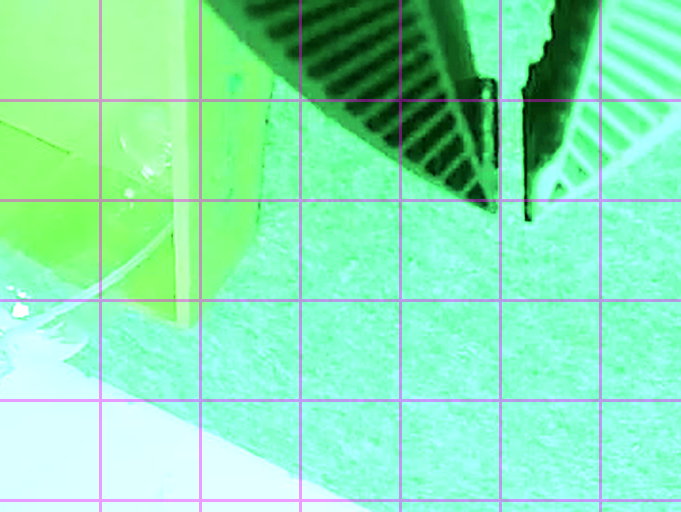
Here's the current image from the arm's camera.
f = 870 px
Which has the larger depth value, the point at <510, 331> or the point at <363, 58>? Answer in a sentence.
Between the point at <510, 331> and the point at <363, 58>, the greater distance from the camera belongs to the point at <510, 331>.
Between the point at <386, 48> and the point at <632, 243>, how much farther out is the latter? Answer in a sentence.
The depth of the point at <632, 243> exceeds that of the point at <386, 48> by 0.209 m.
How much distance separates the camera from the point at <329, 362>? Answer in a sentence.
The point at <329, 362> appears at a camera distance of 0.444 m.
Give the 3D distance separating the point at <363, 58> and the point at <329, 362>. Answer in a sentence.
The 3D distance between the point at <363, 58> and the point at <329, 362> comes to 0.349 m.
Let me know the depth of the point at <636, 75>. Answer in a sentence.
The estimated depth of the point at <636, 75> from the camera is 0.099 m.
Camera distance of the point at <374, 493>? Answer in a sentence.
The camera is separated from the point at <374, 493> by 0.495 m.
